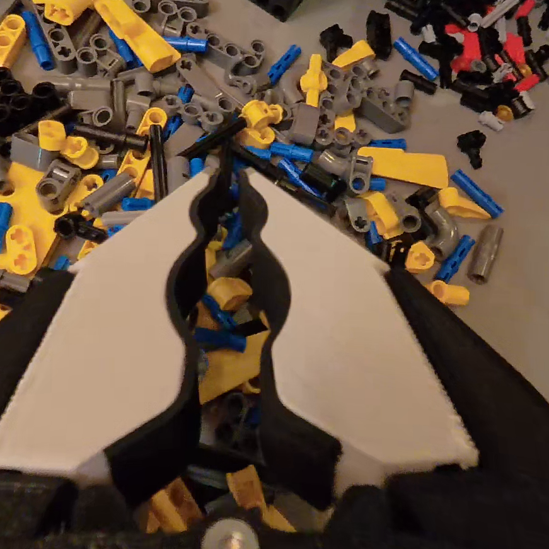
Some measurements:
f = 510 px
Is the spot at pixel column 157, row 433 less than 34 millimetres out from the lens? No
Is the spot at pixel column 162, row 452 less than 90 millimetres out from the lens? Yes
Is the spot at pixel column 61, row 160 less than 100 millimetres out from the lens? No
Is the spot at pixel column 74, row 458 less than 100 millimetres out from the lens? Yes
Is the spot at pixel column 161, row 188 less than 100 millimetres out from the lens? No
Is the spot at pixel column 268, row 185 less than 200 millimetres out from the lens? Yes
